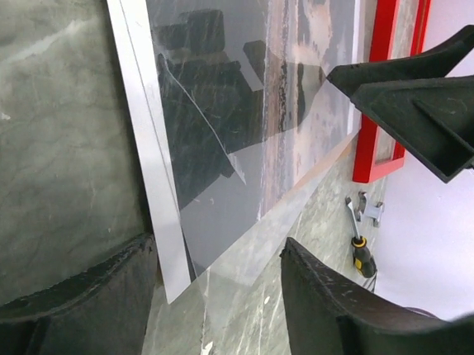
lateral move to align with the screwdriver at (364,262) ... Right 19.9 cm.
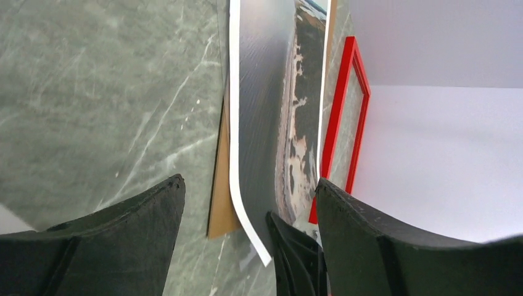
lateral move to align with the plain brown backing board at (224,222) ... Left 3.6 cm.
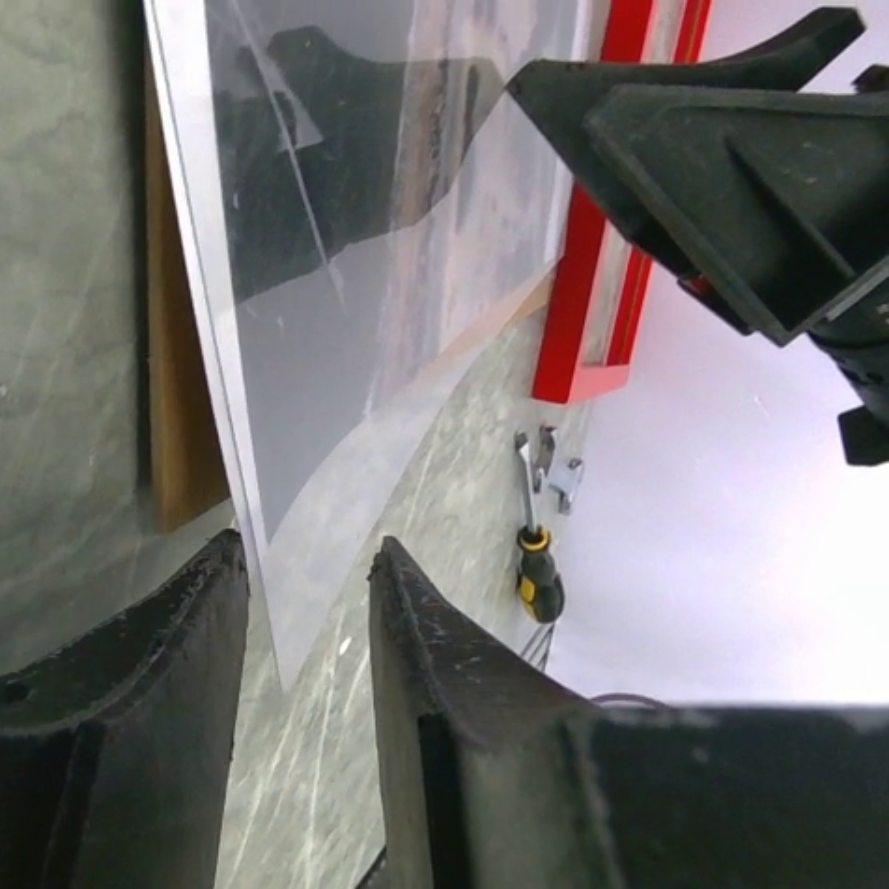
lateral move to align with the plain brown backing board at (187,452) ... Left 2.3 cm.
